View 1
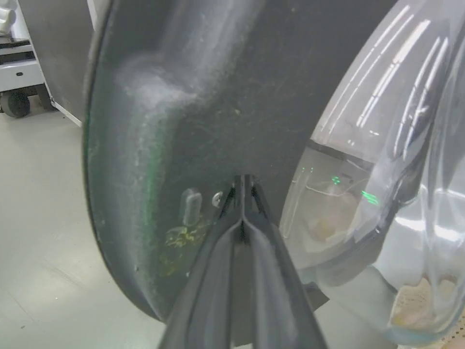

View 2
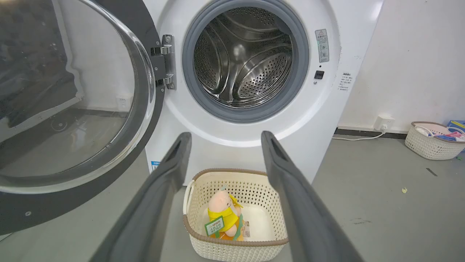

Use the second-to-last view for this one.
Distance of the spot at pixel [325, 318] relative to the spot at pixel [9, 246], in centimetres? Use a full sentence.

The segment joining the spot at pixel [9, 246] and the spot at pixel [325, 318] has a length of 96 cm.

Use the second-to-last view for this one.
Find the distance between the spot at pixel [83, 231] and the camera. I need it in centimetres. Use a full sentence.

The distance from the camera to the spot at pixel [83, 231] is 81 cm.

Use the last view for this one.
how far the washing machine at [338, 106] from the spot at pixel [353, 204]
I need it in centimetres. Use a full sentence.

distance from the washing machine at [338, 106] to the spot at pixel [353, 204] is roughly 46 cm

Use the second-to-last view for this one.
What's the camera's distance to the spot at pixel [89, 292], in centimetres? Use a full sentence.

From the lens, the spot at pixel [89, 292] is about 64 cm away.

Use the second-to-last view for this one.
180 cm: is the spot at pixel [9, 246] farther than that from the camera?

no

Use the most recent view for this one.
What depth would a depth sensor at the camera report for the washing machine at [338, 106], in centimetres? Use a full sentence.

The z-distance from the camera to the washing machine at [338, 106] is 50 cm.

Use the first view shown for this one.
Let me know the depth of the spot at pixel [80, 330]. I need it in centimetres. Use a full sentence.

The range from the camera to the spot at pixel [80, 330] is 56 cm.

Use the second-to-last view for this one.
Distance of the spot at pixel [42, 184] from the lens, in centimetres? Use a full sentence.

The camera's distance to the spot at pixel [42, 184] comes out to 104 cm.

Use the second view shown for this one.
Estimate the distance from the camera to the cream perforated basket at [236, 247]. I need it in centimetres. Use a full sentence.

Looking through the camera, the cream perforated basket at [236, 247] is about 42 cm away.

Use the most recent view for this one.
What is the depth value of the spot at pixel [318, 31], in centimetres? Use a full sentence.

The spot at pixel [318, 31] has a depth from the camera of 43 cm.

